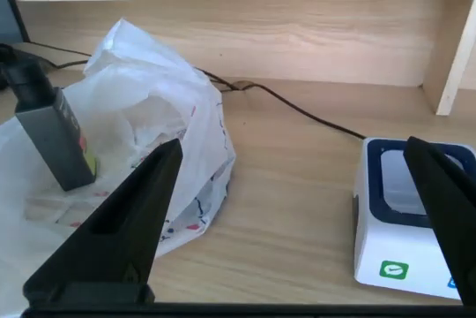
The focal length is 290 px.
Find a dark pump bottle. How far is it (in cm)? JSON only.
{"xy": [42, 111], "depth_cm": 25.4}
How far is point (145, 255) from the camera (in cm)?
8.6
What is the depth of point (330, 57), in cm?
49.6
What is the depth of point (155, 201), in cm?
9.4
